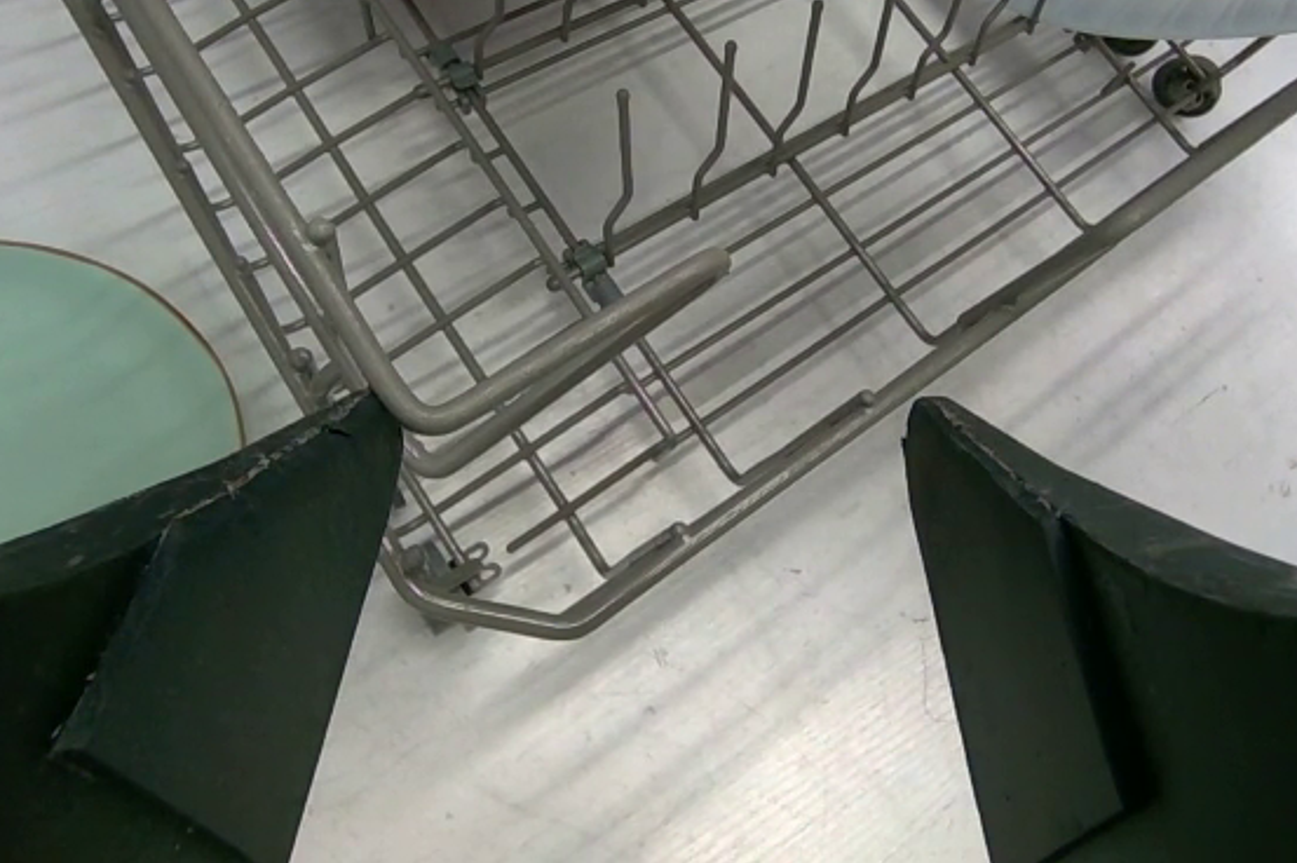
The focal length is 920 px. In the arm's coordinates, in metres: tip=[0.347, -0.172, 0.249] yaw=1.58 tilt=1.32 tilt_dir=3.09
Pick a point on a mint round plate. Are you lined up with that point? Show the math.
Mint round plate: pixel (55, 409)
Spot straight below the gripper: (540, 596)
Error right in the image ≈ -0.188 m
Error up in the image ≈ 0.062 m
Image right, in the arm's axes = (cos(yaw), sin(yaw)) = (cos(1.58), sin(1.58)) = (-0.009, 1.000)
Image up, in the arm's axes = (-sin(yaw), cos(yaw)) = (-1.000, -0.009)
Move = error right × image right + error up × image up = -0.188 × (-0.009, 1.000) + 0.062 × (-1.000, -0.009) = (-0.060, -0.189) m
Goal = tip + move = (0.347, -0.172) + (-0.060, -0.189) = (0.287, -0.361) m
Length of the move = √((-0.060)² + (-0.189)²) = 0.198 m
Lined up (within 0.02 m)? 0.198 ≥ 0.02, so no
